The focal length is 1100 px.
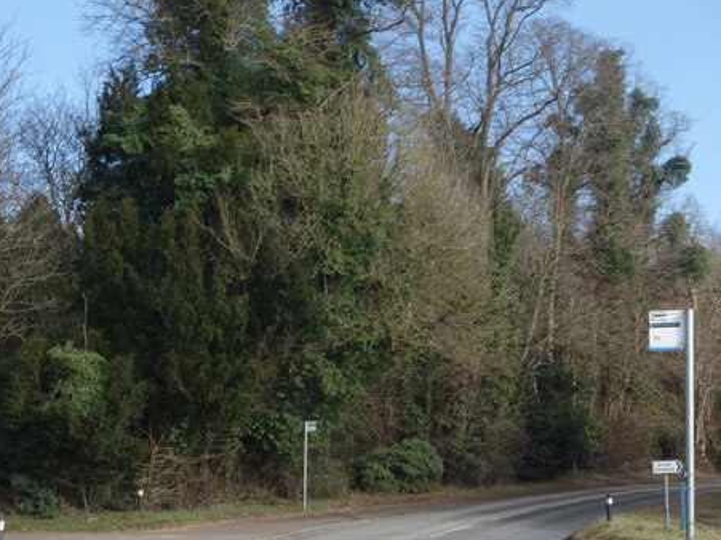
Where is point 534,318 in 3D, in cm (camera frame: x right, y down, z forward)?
(764, 214, 4796)

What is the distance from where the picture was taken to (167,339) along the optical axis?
1305 inches

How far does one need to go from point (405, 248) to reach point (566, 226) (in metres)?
15.1

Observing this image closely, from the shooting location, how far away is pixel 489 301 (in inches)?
1636

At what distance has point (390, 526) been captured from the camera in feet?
99.6

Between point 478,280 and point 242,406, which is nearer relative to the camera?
point 242,406

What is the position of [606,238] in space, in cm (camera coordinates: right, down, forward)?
(1127, -143, 4971)

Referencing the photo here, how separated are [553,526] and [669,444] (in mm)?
31169

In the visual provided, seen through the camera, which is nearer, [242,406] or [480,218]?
[242,406]

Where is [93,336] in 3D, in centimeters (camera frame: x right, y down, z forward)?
(-750, 189, 3272)

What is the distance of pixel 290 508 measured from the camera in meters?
35.5

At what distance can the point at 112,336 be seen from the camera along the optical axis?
1310 inches

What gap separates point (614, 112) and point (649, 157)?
5.35 m

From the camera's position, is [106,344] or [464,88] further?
[464,88]

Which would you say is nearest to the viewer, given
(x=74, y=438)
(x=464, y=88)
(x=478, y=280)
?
(x=74, y=438)

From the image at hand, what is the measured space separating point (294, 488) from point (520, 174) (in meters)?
17.5

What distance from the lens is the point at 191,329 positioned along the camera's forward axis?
108ft

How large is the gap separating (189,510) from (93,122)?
14248 millimetres

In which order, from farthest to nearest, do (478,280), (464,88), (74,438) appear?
(464,88)
(478,280)
(74,438)

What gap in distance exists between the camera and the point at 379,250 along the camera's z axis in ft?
116

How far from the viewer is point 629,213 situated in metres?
50.6

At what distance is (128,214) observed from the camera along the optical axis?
110ft

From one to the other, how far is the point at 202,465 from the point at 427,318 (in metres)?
8.58
